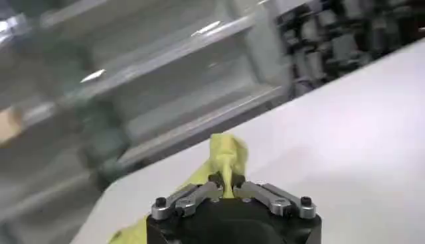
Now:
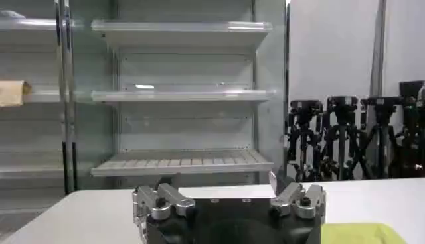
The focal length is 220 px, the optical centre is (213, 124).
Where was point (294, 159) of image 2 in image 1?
[300, 76]
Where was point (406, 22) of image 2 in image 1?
out of view
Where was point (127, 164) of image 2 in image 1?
[146, 144]
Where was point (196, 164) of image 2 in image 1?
[208, 119]
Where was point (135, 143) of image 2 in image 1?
[143, 123]
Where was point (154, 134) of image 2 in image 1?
[157, 108]
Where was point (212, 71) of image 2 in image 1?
[185, 20]
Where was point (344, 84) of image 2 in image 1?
out of view
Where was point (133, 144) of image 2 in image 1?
[142, 125]
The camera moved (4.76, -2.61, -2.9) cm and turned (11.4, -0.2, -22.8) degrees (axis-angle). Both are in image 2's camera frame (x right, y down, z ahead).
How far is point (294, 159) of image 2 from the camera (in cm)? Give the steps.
Match in image 1: (300, 76)
Lens distortion: small
Without the rotation = (300, 76) rotated by (-11.4, 0.2, 22.8) degrees = (303, 156)
Shift in x = 303 - 294 = 9 px, too small to triangulate
Estimated depth ≈ 133.4 cm
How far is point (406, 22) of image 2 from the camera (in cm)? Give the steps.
Match in image 1: out of view, so can't triangulate
Estimated depth ≈ 176.9 cm
